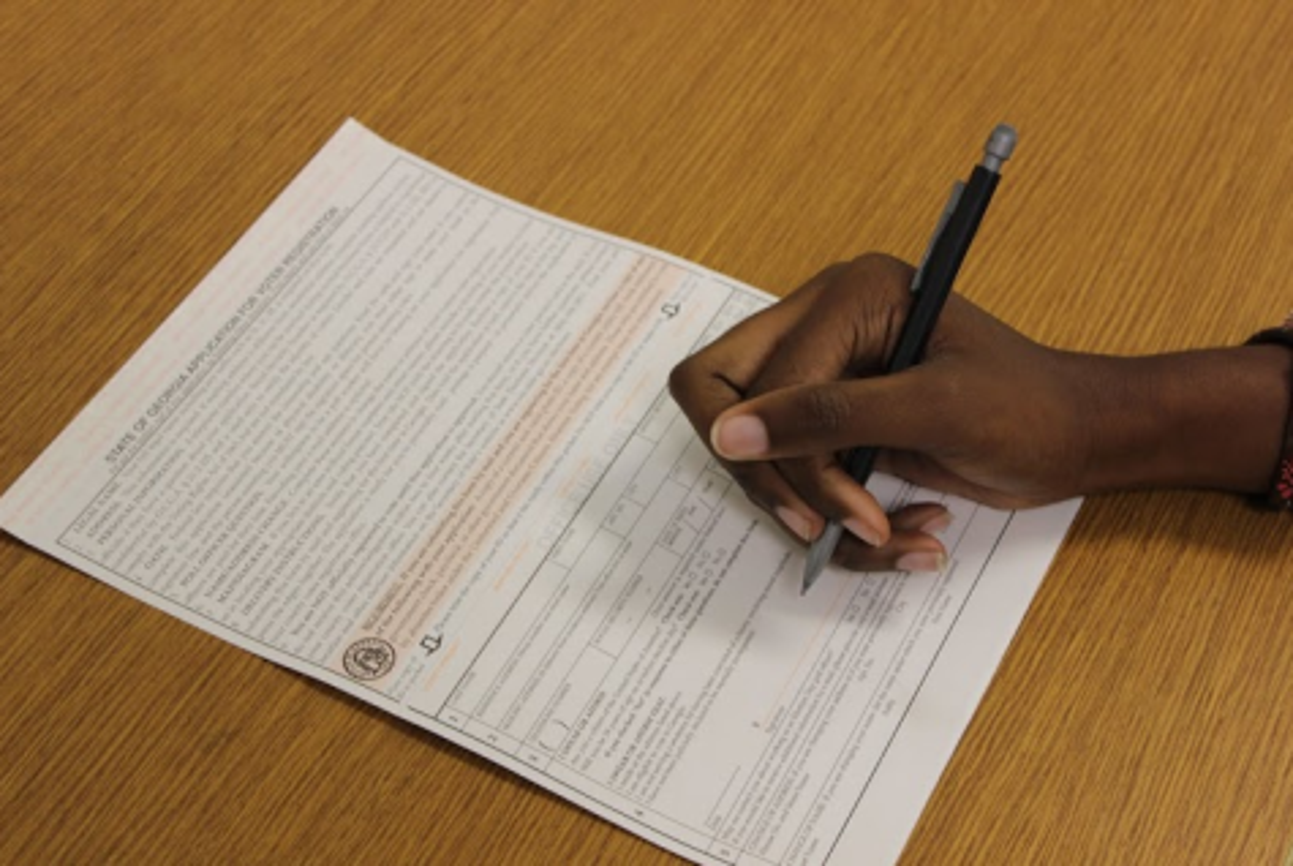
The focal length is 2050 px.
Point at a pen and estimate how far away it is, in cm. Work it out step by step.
Pixel: (926, 303)
Opposite edges: (801, 592), (1003, 123)
Span in pixels = sqrt((1003 - 801)^2 + (592 - 123)^2) = 511 px
Real span: about 14.0 cm
Distance = focal length * real span / span in pixels = 2050 * 14.0 / 511 = 56.2 cm
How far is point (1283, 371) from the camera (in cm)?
59.7
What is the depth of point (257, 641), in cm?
57.3
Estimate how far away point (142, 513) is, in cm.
59.4
